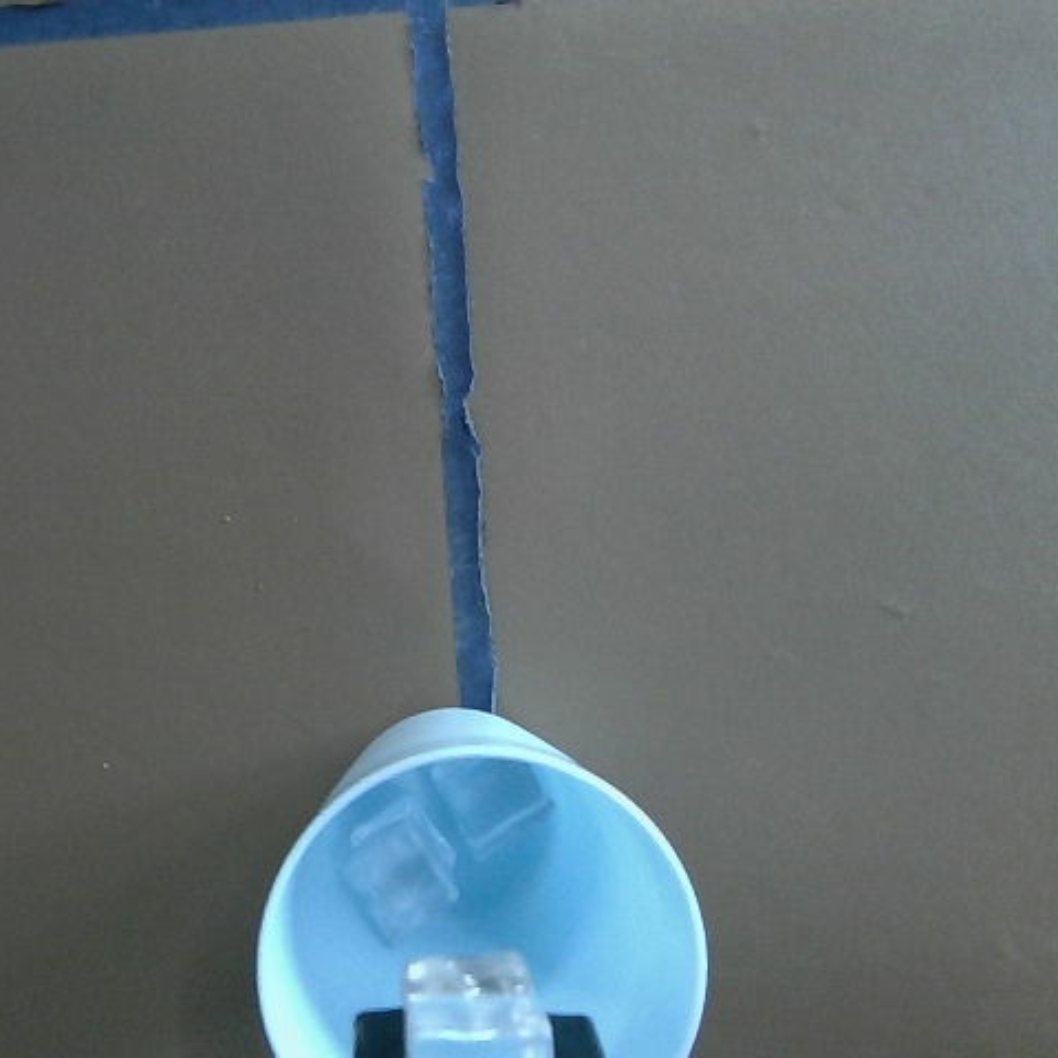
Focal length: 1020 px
Can the hand, opened 4 cm, get around the small ice cube at x=397, y=869? Return JSON. Answer: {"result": true}
How far off is the small ice cube at x=397, y=869 from whoever took this picture (centimeters)? Return JSON. Answer: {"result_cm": 25.2}
